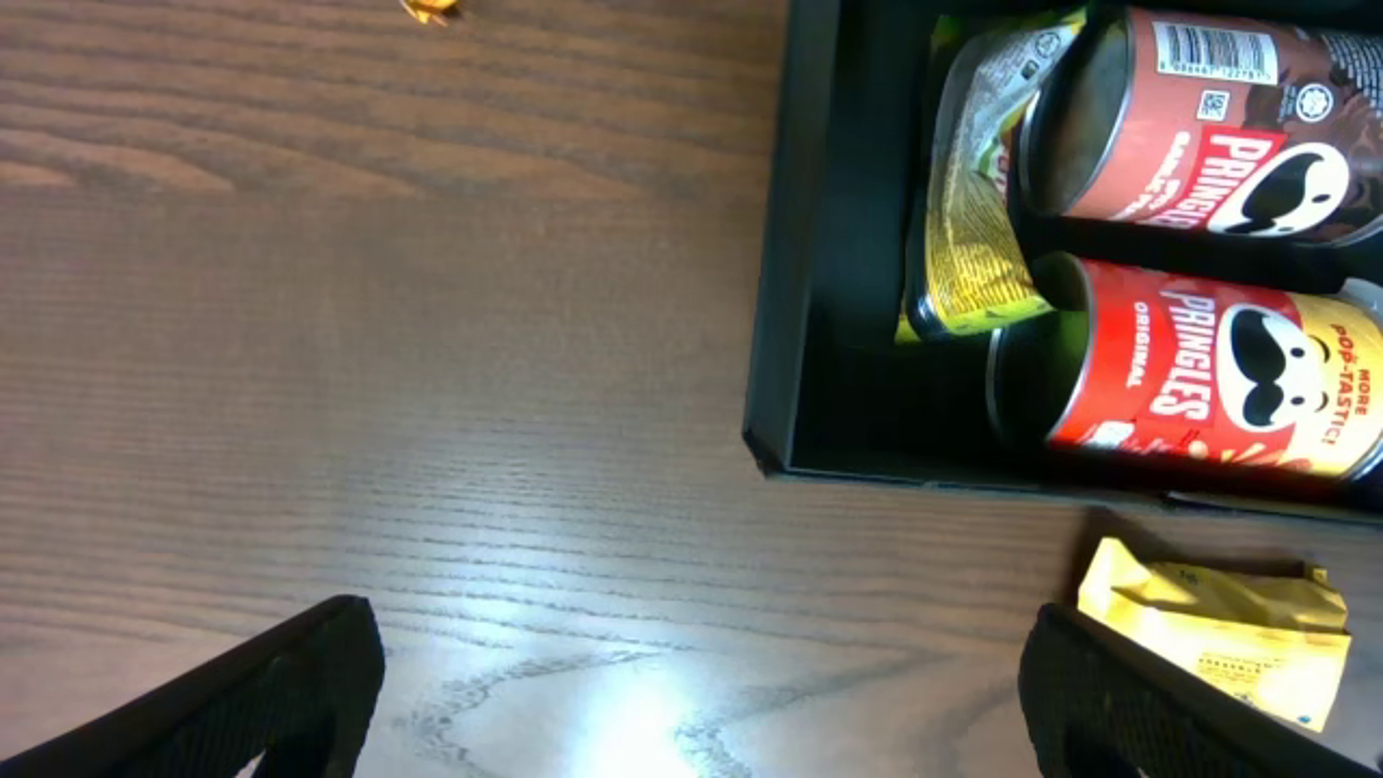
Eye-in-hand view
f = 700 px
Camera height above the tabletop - 11 inches
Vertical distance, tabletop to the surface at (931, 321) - 1 inch
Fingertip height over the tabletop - 7 inches
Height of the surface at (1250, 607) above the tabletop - 1 inch
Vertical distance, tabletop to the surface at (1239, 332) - 3 inches
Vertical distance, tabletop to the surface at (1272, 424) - 3 inches
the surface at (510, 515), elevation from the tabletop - 0 inches
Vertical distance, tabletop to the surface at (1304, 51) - 3 inches
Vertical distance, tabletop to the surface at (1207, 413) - 3 inches
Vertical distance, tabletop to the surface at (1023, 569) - 0 inches
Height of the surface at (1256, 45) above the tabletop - 3 inches
